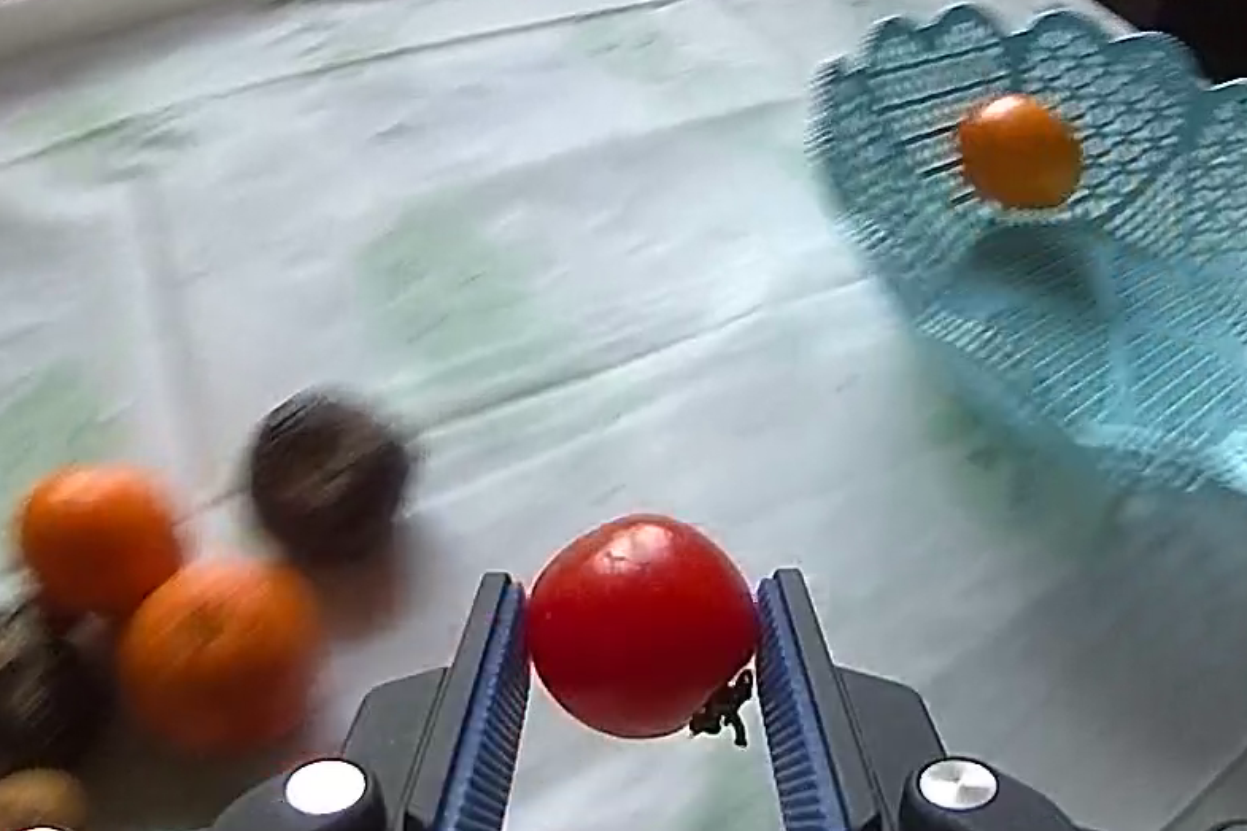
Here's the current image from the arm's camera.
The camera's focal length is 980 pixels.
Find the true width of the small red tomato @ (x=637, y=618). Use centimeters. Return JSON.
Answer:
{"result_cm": 2.8}
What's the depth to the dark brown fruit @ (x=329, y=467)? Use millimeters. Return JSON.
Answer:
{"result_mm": 207}
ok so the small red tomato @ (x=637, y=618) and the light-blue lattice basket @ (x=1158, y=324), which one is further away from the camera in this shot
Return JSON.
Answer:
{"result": "light-blue lattice basket"}
